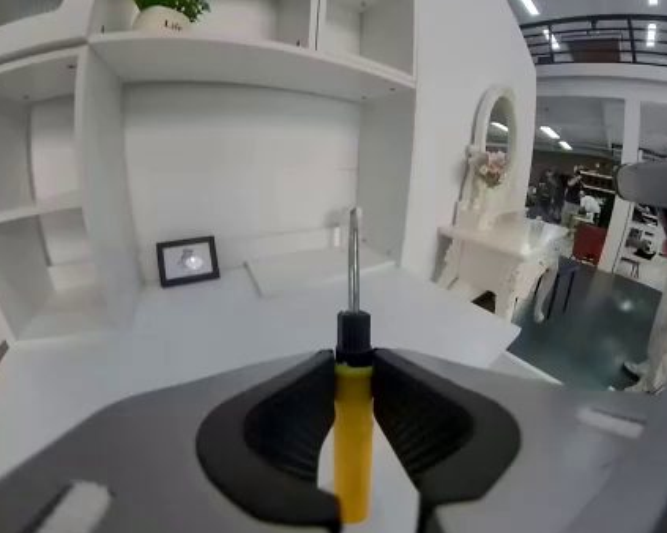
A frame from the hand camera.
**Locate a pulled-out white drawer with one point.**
not in this picture

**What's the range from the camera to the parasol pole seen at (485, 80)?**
not found

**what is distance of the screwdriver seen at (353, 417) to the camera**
roughly 10.9 cm

